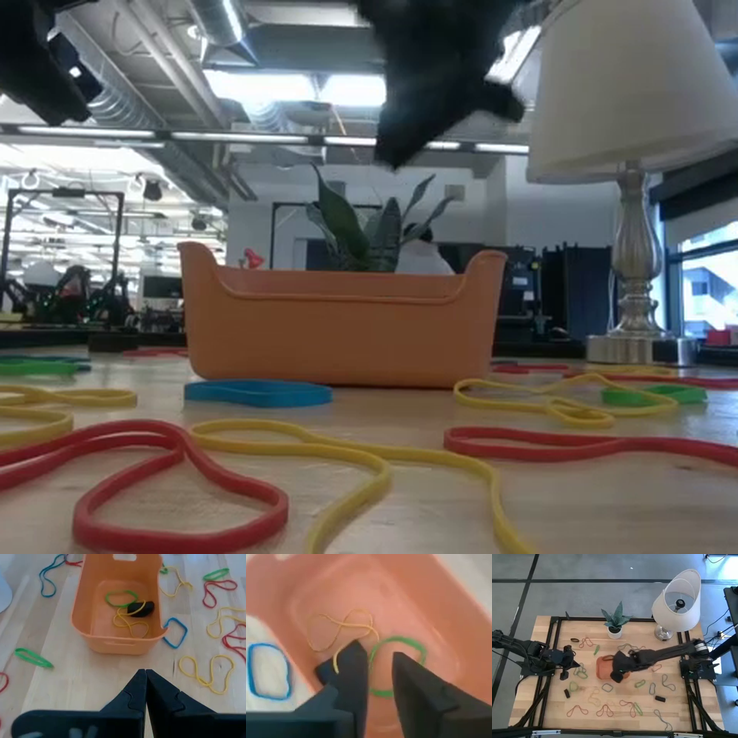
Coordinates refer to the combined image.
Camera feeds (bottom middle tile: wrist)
The bin near 468,644 and the point at 447,588: which is further from the camera?
[1] the bin near 468,644
[2] the point at 447,588
1
Let me know the depth of the point at 345,556.
[1] 0.137 m
[2] 0.487 m
[3] 0.259 m
[4] 0.918 m
3
Which is at a greater distance from the camera, the point at 312,646 or the point at 264,597?
[1] the point at 264,597
[2] the point at 312,646
2
Need the farther of the point at 491,685 and the point at 382,720 from the camera.
[1] the point at 491,685
[2] the point at 382,720
2
How far do you reckon the point at 447,588 is from the bin near 468,644?
[1] 0.059 m
[2] 0.118 m
1
